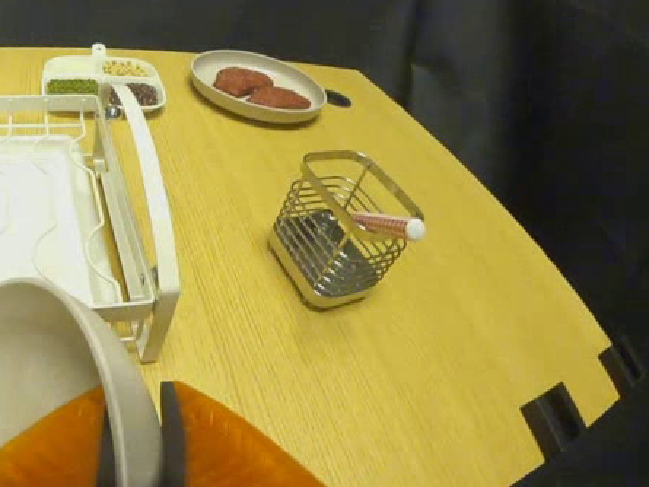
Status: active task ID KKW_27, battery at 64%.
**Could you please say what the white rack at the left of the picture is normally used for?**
It is normally used for holding washed dishes while they drain and dry.

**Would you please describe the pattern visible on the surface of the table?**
The table has a fine, streaky wood-grain pattern.

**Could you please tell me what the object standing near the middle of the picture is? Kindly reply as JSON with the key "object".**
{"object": "metal wire basket"}

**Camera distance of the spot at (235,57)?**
0.696 metres or so.

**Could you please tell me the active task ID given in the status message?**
The task ID is KKW_27.

